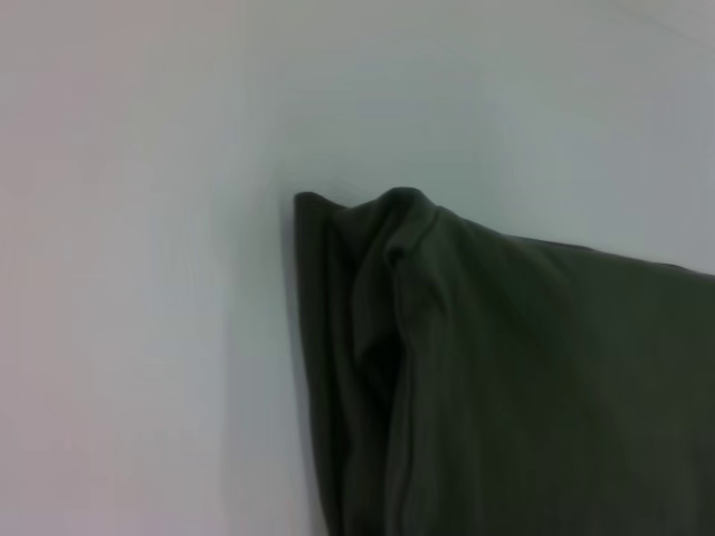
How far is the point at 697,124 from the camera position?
0.398 meters

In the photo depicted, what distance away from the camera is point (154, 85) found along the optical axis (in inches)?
8.86

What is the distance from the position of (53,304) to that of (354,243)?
0.091 m

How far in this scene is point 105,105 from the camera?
21.3 cm

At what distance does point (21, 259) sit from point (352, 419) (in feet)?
0.334

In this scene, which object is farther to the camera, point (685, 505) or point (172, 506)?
point (685, 505)

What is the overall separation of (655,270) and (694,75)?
0.585ft

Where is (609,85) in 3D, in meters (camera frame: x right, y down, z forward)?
(0.139, -0.100, 0.367)

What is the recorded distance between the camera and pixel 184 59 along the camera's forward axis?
0.773 ft

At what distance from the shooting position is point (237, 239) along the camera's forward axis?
21.7 cm

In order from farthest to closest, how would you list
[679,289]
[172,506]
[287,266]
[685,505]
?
[679,289], [685,505], [287,266], [172,506]

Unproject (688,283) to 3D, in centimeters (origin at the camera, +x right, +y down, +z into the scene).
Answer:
(15.7, 0.5, 31.9)

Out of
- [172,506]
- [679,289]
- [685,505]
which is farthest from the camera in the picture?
[679,289]

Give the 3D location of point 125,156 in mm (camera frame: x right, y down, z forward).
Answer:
(-68, -35, 210)

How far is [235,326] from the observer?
0.205m

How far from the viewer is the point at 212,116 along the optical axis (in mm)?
232

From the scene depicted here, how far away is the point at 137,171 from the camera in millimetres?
210

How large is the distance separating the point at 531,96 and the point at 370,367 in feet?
0.597

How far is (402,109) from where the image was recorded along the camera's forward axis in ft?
0.918

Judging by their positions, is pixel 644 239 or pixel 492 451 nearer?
pixel 492 451

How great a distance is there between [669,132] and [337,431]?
0.279 meters

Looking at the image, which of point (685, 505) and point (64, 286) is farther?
point (685, 505)

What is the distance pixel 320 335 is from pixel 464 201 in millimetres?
97
